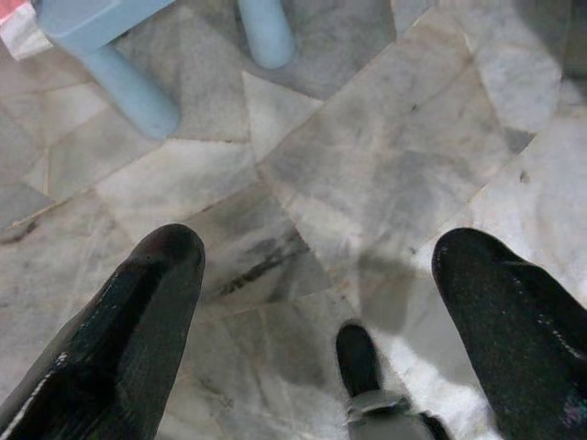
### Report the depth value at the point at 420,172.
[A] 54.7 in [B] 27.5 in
B

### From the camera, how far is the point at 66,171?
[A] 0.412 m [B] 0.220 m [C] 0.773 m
C

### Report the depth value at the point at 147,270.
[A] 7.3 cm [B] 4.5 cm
A

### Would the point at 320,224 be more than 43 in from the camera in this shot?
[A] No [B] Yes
A

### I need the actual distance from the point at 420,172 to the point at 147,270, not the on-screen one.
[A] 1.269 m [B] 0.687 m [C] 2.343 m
B

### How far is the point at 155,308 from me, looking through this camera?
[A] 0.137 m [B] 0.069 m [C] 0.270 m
B

